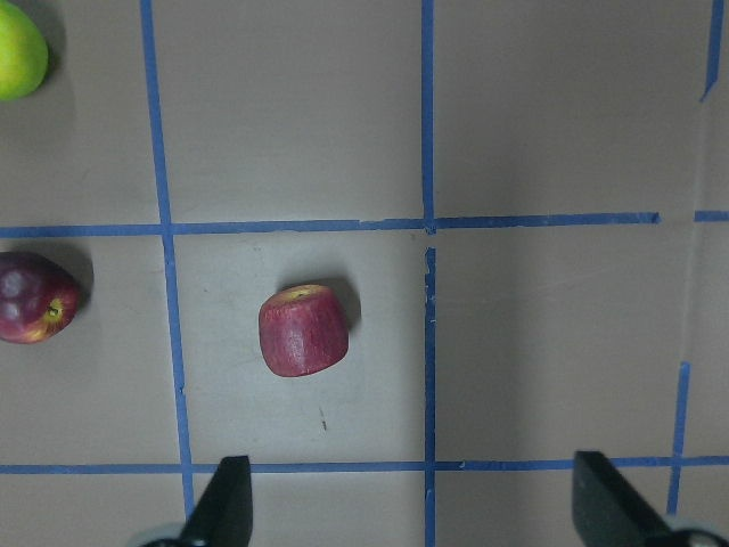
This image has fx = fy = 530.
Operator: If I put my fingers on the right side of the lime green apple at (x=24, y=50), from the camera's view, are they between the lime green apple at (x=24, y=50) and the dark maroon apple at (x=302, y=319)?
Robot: yes
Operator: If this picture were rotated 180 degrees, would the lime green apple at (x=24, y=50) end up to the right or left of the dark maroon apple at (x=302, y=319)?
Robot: right
